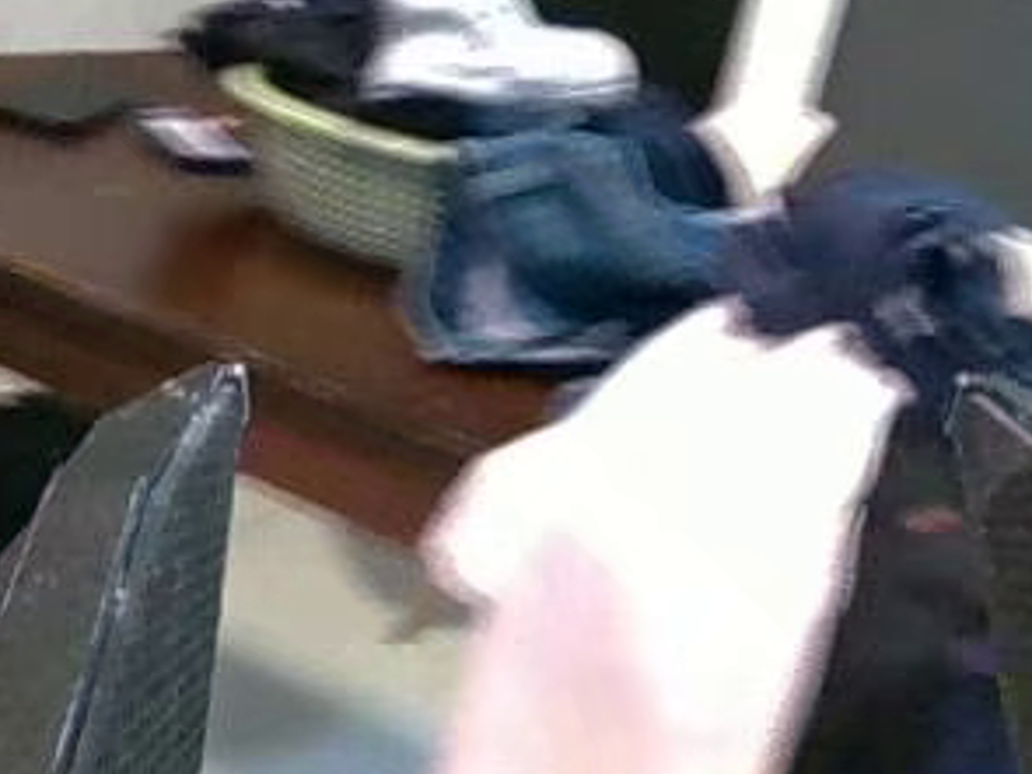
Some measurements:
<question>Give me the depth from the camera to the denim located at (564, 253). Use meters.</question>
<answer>0.748</answer>
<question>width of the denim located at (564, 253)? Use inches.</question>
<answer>6.1</answer>
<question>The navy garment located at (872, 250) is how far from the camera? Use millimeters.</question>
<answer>691</answer>
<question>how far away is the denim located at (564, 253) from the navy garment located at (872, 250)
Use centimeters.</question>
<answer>15.7</answer>
